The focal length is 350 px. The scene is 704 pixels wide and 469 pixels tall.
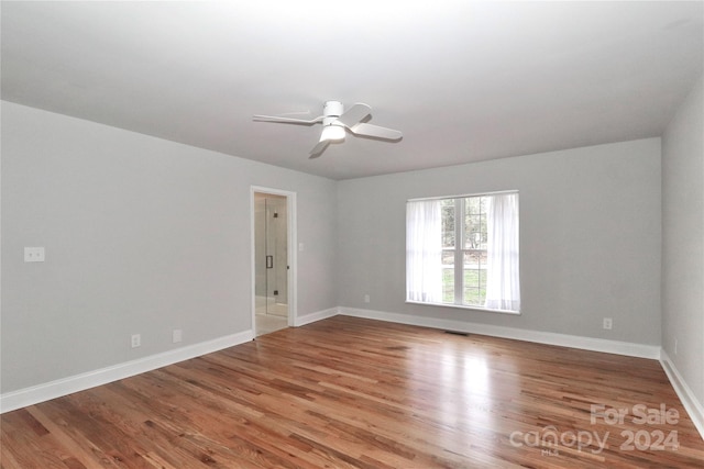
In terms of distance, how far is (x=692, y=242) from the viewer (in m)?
2.59

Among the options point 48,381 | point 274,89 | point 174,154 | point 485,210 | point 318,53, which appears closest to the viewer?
point 318,53

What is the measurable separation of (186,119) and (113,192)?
1084 millimetres

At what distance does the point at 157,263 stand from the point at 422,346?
3.24 meters

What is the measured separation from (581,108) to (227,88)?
2.86 meters

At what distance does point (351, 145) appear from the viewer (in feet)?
13.3

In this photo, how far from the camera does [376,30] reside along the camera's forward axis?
5.92 feet

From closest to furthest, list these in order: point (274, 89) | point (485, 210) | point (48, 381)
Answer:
point (274, 89) < point (48, 381) < point (485, 210)

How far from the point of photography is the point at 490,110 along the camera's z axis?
2.94 meters

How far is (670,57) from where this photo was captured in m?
2.10

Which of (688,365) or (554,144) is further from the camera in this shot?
(554,144)

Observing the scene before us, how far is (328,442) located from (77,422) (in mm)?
1920

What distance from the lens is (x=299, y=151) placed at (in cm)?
424

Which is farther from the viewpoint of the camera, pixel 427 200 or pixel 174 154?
pixel 427 200

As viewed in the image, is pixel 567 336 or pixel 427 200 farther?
pixel 427 200

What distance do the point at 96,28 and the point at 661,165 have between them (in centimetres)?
510

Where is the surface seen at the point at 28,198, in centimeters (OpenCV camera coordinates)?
(-268, -30, 287)

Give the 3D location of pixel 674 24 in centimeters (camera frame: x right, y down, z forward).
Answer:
(164, -107, 177)

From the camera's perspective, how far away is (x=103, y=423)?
102 inches

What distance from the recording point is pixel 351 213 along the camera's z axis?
6211 mm

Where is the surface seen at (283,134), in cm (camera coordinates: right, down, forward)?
(-71, -103, 357)

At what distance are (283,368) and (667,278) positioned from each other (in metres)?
4.04

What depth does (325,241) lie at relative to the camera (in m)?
6.08
